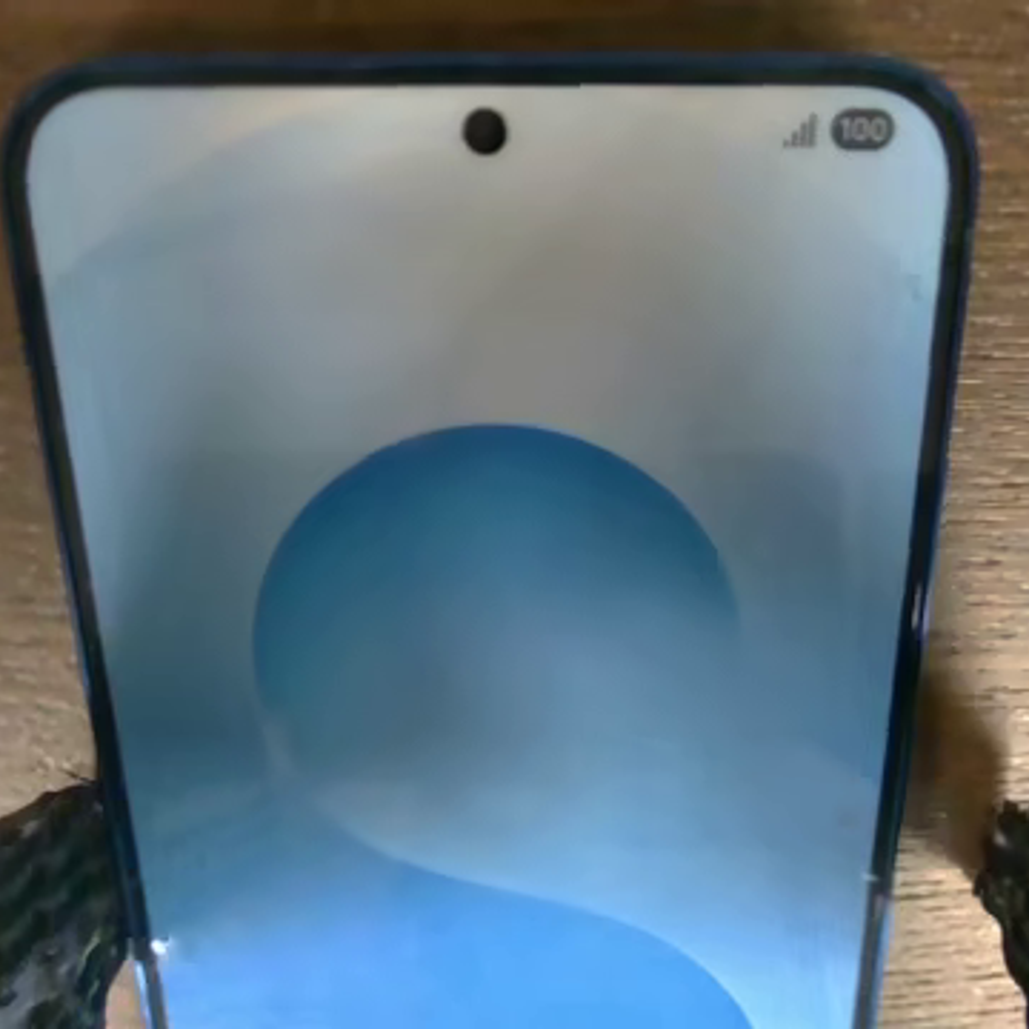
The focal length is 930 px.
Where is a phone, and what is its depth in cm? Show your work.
Location: (495, 318)
Opposite edges: (64, 543), (933, 543)
Apparent span = 933 - 64 = 869 px
Actual span ≈ 7.4 cm
Depth = focal length * actual span / apparent span = 930 * 7.4 / 869 = 7.9 cm
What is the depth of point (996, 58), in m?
0.08
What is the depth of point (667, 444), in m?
0.08
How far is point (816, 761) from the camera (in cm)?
8.6
